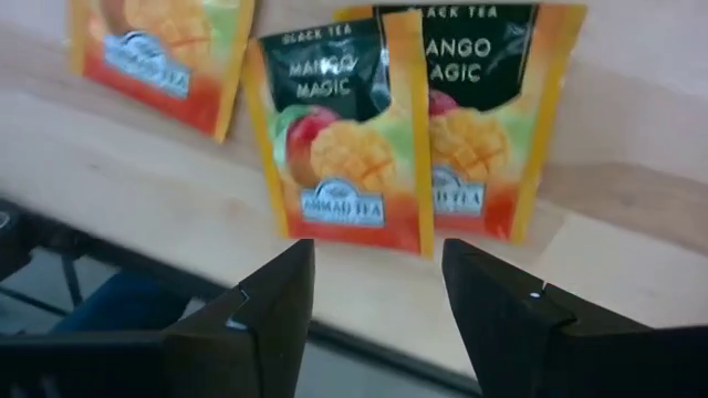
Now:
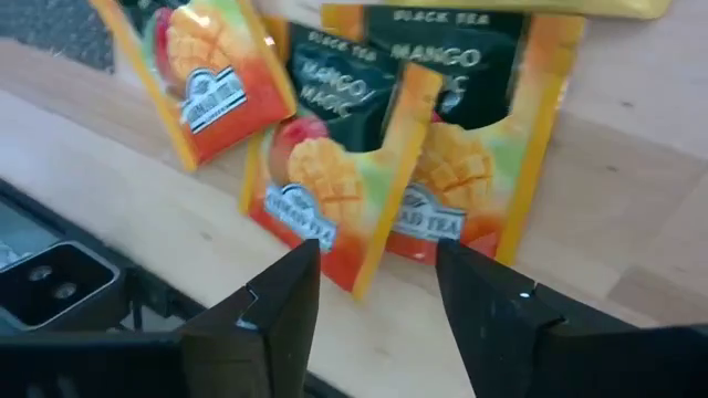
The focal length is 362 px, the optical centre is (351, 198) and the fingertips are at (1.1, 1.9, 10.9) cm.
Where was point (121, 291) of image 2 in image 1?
[13, 238]
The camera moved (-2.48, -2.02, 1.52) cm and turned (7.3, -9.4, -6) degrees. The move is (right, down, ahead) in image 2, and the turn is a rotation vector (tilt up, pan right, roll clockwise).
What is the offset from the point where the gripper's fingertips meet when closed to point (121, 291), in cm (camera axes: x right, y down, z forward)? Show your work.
In image 1: (13, 238)
Lens distortion: small
Without the rotation = (13, 238) rotated by (-7.3, 9.4, 6) degrees = (102, 248)
Shift in y = 248 - 291 = -43 px
Pixels from centre = 248 - 198 = 50 px
Depth = (focal length · move down - pixels from centre · move ahead) / shift = (362 · (-2.02) - 50 · 1.52) / (-43) = (-731.24 - 76) / (-43) = -807.24 / (-43) = 18.8 cm
Right of the camera ≈ -12.1 cm
Down from the camera ≈ 4.9 cm
From the fingertips = (right, down, depth) - fingertips = (-12.1, 4.9, 18.8) - (1.1, 1.9, 10.9) = (-13.2, 3.0, 7.9) cm
Would the fingertips close on that exact spot? no
